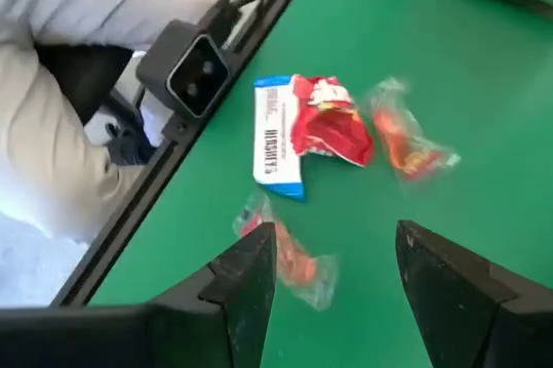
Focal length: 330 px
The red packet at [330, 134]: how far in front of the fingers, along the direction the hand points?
Around 10 centimetres to go.

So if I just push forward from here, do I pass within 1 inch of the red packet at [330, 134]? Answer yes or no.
Yes.

